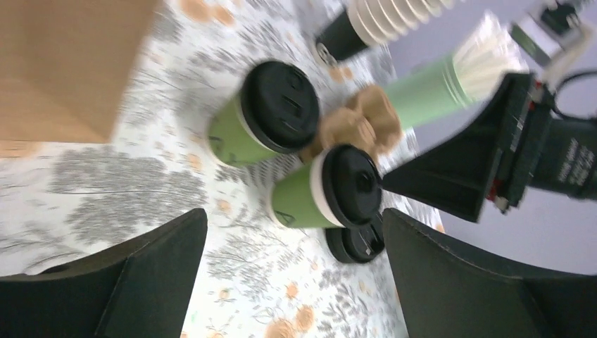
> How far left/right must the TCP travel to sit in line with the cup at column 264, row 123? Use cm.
Around 2.8 centimetres to the left.
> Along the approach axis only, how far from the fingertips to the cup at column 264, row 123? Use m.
I'd say 0.114 metres.
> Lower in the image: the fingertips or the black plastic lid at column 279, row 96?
In the image, the fingertips appear lower than the black plastic lid at column 279, row 96.
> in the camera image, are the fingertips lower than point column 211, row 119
Yes.
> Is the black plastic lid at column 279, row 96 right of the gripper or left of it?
Going by the photo, left.
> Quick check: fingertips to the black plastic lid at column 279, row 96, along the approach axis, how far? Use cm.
Close to 13.7 centimetres.
